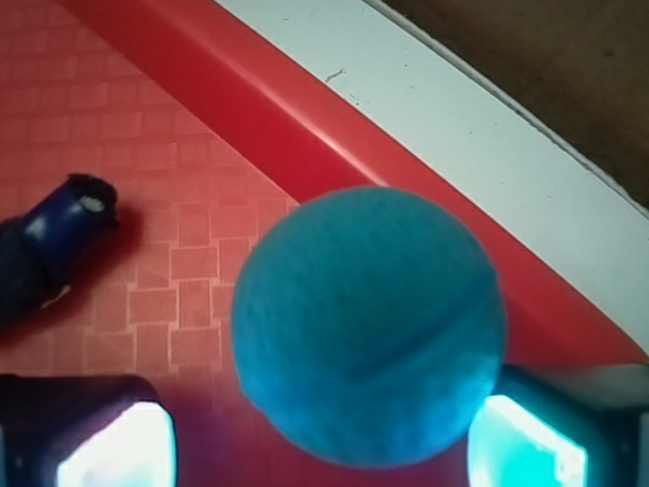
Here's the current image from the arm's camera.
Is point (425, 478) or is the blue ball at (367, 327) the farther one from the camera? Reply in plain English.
Point (425, 478) sits farther back.
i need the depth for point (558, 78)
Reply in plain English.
104 mm, roughly.
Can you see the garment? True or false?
false
